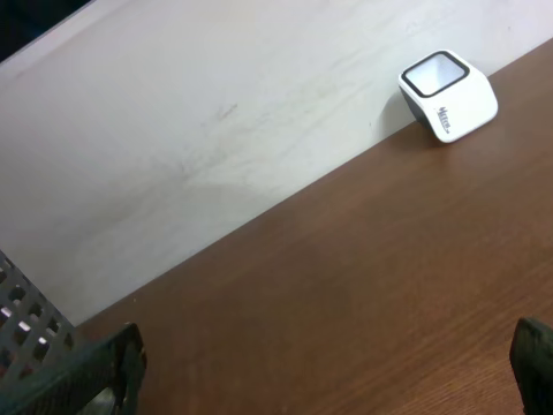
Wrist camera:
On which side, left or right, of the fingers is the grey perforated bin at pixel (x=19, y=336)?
left
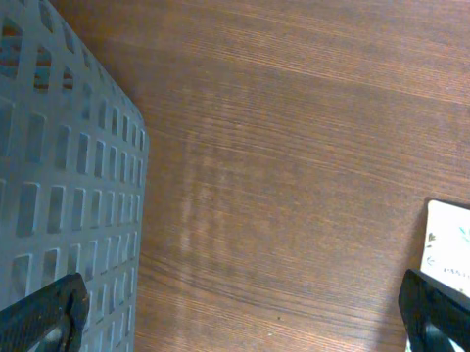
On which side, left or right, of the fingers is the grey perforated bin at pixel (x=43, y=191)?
left
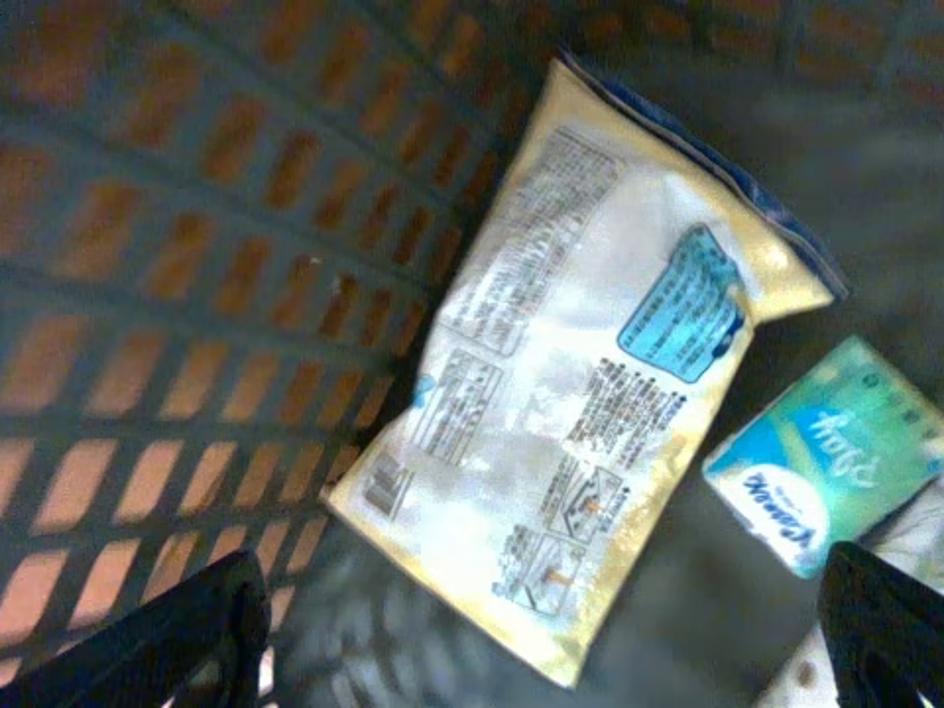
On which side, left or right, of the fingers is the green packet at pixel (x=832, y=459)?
right
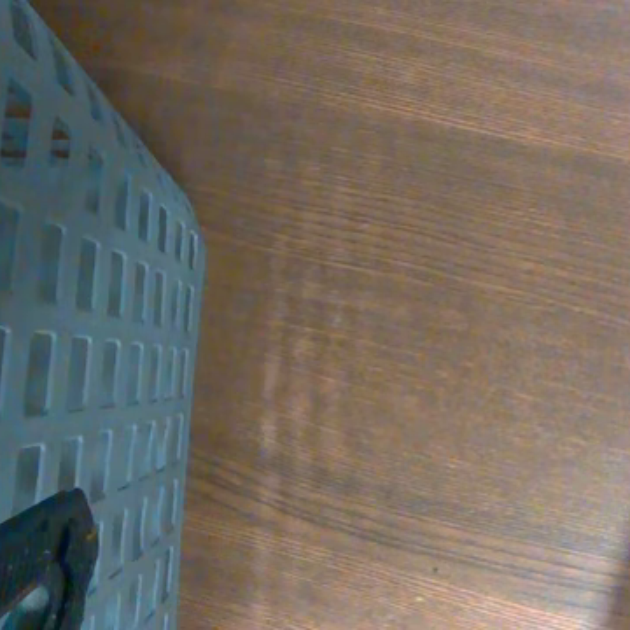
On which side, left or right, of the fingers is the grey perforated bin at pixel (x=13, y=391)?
left
